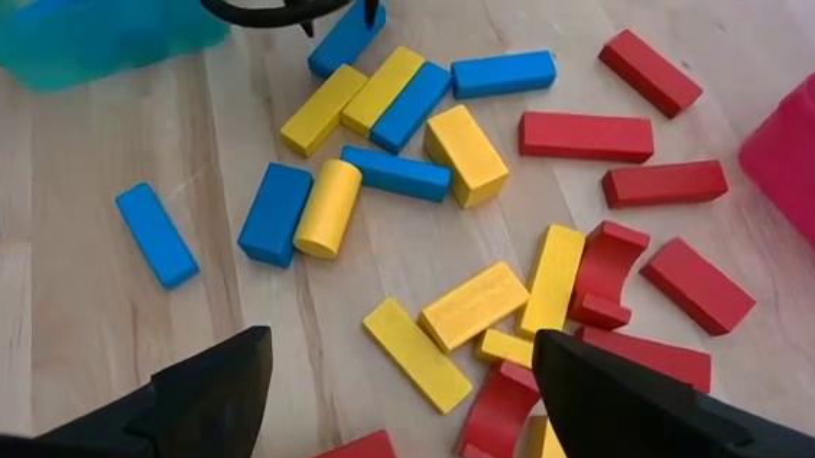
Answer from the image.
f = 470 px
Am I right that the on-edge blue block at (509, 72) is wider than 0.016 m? Yep.
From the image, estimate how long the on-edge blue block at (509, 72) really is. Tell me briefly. Best guess, 0.077 m.
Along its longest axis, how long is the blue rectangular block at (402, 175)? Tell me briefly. It measures roughly 0.064 m.
